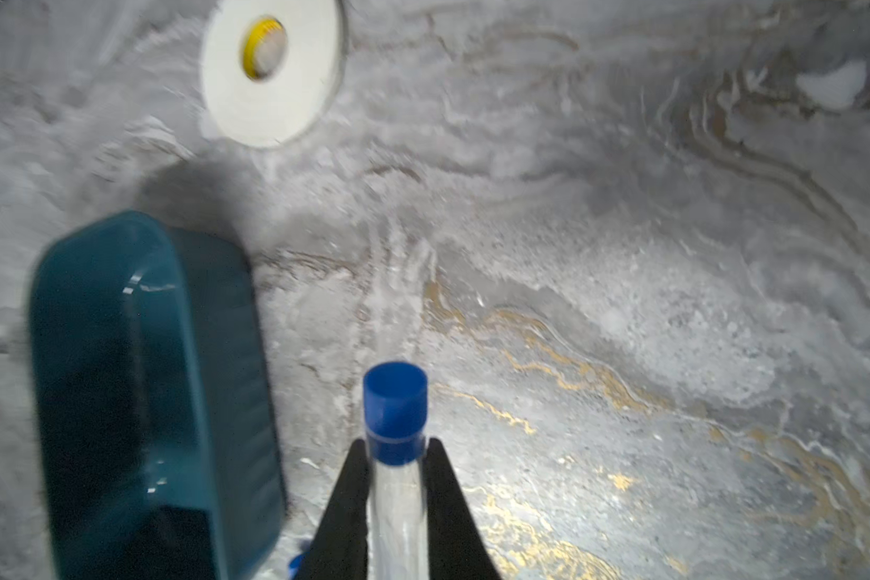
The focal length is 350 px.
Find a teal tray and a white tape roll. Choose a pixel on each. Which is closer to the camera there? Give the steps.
Teal tray: at (154, 408), depth ≈ 29.8 cm
White tape roll: at (263, 111), depth ≈ 25.2 cm
Comparison: 25.2 < 29.8
Closer to the camera: white tape roll
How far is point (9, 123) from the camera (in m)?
0.40
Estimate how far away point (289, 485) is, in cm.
25.0
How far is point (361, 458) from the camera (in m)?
0.09
